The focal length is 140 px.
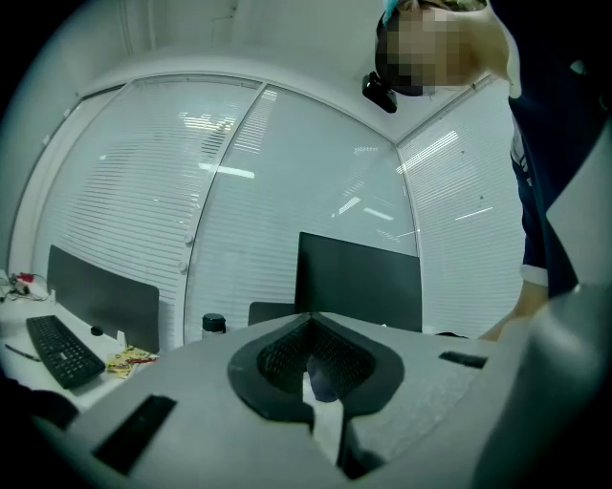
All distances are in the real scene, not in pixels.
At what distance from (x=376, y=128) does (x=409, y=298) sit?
1414 millimetres

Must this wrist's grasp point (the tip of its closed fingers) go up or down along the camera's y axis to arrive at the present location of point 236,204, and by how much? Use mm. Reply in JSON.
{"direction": "up", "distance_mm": 203}

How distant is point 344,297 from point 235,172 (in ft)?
2.084

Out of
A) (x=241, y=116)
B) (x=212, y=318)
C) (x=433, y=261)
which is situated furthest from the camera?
(x=433, y=261)

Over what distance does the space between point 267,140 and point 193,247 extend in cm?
60.6

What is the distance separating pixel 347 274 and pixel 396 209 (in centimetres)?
76.8

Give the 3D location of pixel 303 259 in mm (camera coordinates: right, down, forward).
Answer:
(-10, 43, 373)

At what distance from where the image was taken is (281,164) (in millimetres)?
633

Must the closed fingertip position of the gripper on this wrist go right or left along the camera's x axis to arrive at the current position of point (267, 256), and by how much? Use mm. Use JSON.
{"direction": "left", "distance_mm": 159}

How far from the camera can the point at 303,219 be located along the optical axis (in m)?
0.618

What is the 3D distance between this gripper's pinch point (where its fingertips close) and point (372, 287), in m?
0.404

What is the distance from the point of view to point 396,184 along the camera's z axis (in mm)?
977

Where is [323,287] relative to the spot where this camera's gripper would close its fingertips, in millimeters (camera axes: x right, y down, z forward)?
(35, 65, 266)

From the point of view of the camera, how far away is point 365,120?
101.5 centimetres

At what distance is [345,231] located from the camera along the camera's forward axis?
2.263 ft

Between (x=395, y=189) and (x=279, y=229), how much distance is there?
0.929m

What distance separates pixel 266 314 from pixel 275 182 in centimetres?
52.9

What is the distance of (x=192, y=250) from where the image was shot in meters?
0.430

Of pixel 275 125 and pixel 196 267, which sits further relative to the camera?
pixel 275 125

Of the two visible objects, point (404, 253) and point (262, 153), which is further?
point (404, 253)

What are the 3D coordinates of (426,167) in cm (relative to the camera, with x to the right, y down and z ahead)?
(94.2, -59.6, 87.0)

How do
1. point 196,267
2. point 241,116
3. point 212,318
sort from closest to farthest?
point 212,318 → point 196,267 → point 241,116

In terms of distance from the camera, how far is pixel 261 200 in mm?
565

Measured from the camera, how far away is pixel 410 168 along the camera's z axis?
1013 millimetres

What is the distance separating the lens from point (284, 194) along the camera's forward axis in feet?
1.996

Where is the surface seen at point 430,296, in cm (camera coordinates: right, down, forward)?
(81.7, 35.7, 75.3)
